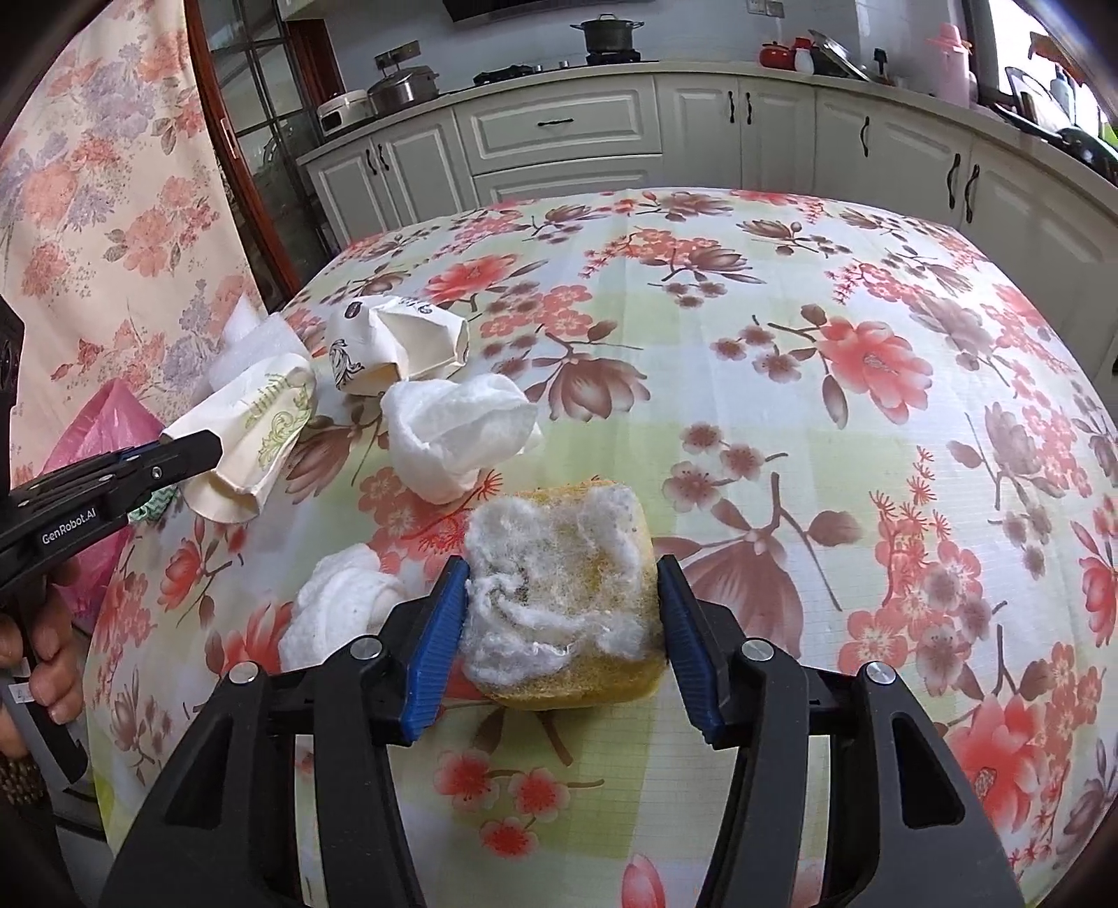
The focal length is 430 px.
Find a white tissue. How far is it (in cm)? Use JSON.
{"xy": [448, 430], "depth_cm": 15.0}
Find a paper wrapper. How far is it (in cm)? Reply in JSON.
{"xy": [382, 341], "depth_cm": 20.0}
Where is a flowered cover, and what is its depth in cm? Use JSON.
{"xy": [867, 452], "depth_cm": 15.6}
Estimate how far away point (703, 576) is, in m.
0.14
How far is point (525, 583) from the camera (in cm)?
11.3
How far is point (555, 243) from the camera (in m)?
0.33
